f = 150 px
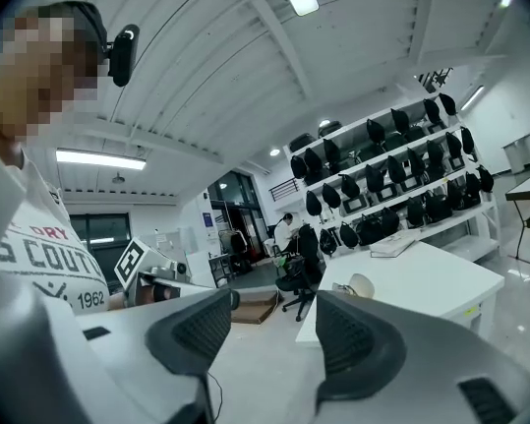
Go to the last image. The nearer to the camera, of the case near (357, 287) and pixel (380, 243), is the case near (357, 287).
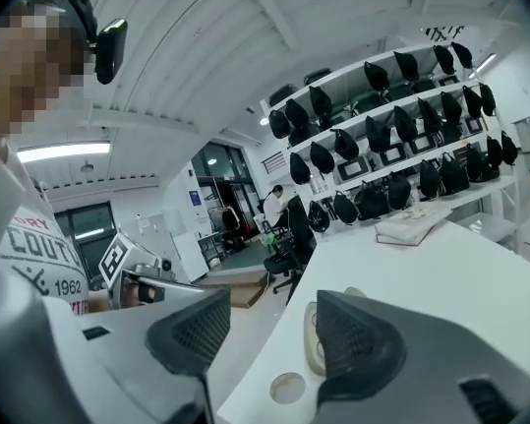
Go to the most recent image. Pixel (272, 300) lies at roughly 161 centimeters from the camera.
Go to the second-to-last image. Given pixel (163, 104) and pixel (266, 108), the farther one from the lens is pixel (266, 108).
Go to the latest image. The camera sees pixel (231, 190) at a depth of 510 centimeters.
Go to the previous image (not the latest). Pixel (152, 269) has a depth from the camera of 17 centimeters.
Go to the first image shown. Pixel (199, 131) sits 190 centimeters from the camera.
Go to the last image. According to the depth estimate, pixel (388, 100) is 81 centimeters from the camera.
